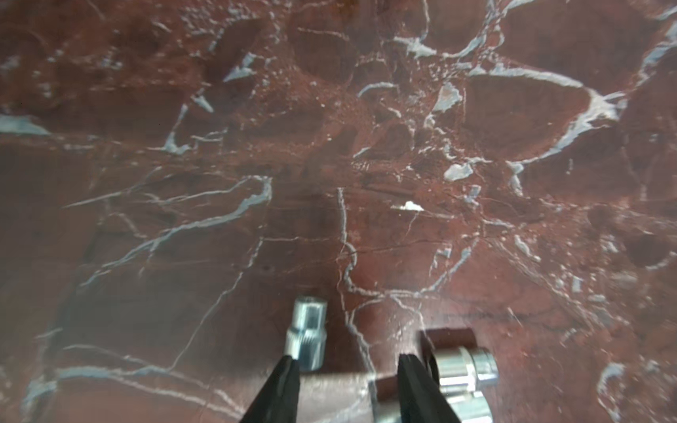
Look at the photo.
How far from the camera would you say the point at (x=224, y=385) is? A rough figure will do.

It's 120mm away.

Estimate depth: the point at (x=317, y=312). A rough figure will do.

I'd estimate 108mm.

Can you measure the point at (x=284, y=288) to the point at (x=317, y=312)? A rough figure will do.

~21mm

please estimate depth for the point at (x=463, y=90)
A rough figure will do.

Somewhere near 121mm.

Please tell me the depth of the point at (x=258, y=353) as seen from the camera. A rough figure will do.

120mm or so.

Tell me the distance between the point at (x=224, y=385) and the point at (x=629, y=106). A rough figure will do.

About 223mm apart.

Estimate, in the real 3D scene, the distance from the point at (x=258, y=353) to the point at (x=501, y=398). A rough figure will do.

They're about 114mm apart.

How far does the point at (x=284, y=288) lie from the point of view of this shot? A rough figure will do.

120mm or so.

